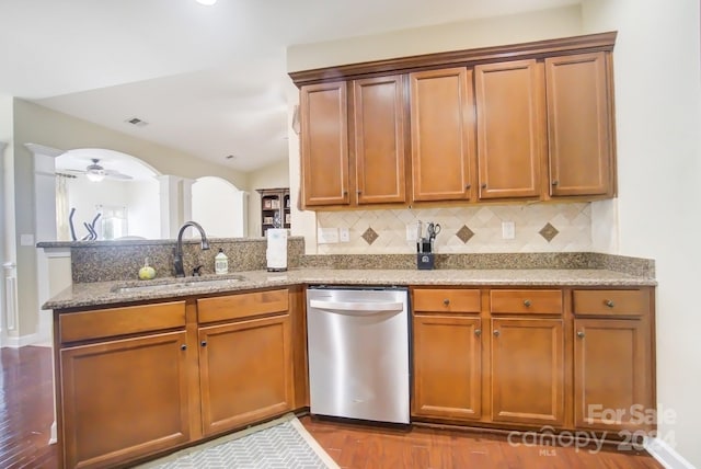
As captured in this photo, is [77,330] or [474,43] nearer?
[77,330]

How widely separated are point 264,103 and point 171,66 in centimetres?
168

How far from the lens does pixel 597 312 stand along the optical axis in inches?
70.6

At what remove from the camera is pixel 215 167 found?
6.80m

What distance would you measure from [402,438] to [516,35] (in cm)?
275

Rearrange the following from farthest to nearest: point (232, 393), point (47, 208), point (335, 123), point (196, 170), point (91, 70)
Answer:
1. point (196, 170)
2. point (47, 208)
3. point (91, 70)
4. point (335, 123)
5. point (232, 393)

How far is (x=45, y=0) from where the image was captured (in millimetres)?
2277

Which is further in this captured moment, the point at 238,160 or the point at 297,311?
the point at 238,160

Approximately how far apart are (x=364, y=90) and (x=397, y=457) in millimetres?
2221

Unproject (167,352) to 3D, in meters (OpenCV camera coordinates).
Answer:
(-0.94, 0.60, 1.75)

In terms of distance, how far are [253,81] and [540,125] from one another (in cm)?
313

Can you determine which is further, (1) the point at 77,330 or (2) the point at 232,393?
(2) the point at 232,393

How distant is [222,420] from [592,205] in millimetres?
2680

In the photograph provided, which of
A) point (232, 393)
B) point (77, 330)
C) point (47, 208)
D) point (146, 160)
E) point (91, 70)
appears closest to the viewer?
point (77, 330)

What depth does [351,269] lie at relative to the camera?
2.60m

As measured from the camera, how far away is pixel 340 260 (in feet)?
8.69

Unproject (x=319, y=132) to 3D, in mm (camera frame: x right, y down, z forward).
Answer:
(-220, -721, 2406)

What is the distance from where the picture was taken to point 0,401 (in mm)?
2447

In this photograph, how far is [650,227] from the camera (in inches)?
70.2

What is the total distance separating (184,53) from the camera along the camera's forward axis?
2.82 m

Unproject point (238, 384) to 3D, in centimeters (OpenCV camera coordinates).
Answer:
(-63, 85, 193)

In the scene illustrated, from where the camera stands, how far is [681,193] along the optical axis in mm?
1546

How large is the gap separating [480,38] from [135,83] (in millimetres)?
3472
